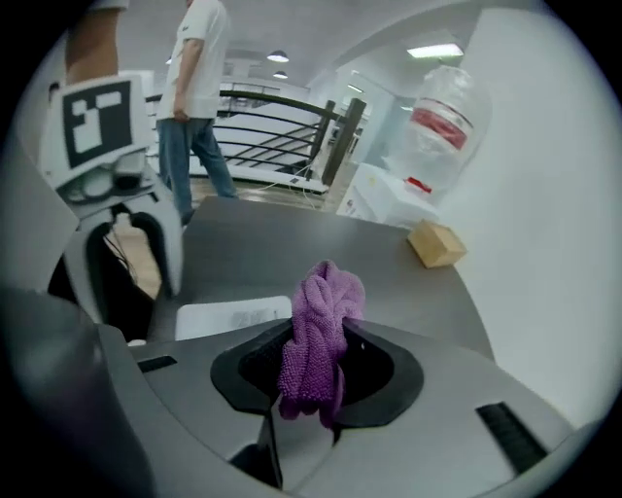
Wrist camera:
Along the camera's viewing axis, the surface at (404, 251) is 0.37 m out.
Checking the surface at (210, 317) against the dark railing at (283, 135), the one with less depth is the surface at (210, 317).
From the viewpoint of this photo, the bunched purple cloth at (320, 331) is 0.08 m away.
